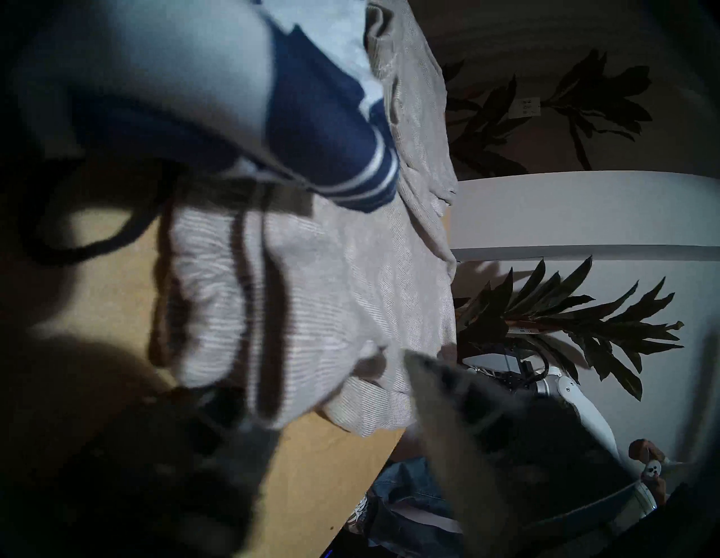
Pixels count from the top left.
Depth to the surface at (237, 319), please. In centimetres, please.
6.3 centimeters
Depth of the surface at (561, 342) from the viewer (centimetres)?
108.2 centimeters
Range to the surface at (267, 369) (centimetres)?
6.2 centimeters
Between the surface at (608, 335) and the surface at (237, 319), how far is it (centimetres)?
119.4 centimeters
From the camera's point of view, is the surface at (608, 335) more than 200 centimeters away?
No
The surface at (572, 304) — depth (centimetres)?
95.5 centimeters
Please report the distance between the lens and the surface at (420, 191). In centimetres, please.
24.5 centimeters
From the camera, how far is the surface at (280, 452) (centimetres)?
11.7 centimeters
